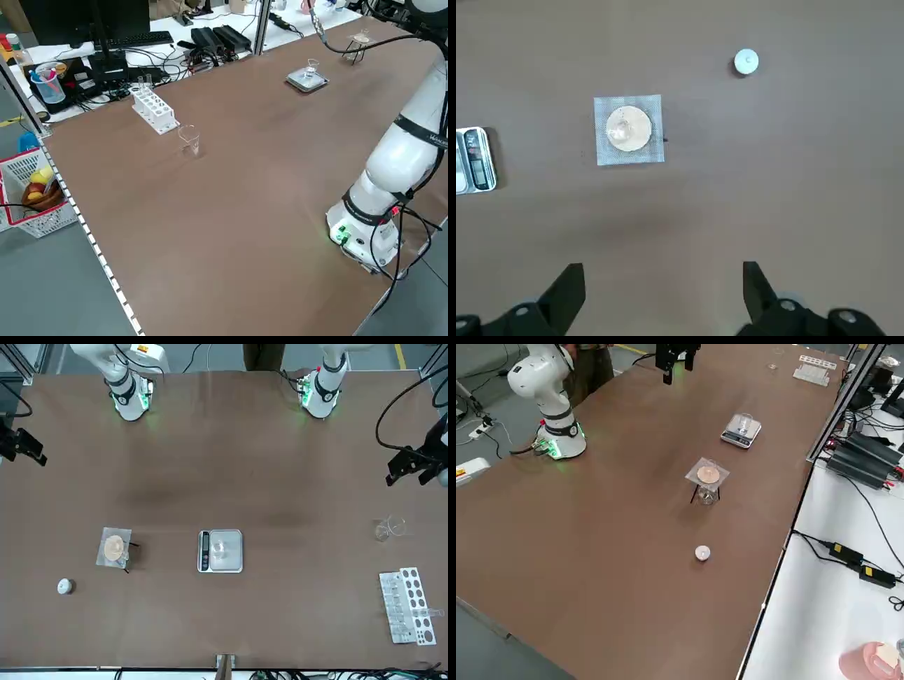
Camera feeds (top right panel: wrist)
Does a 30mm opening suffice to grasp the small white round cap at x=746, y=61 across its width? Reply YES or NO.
NO

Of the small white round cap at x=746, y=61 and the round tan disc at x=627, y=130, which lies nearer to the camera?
round tan disc

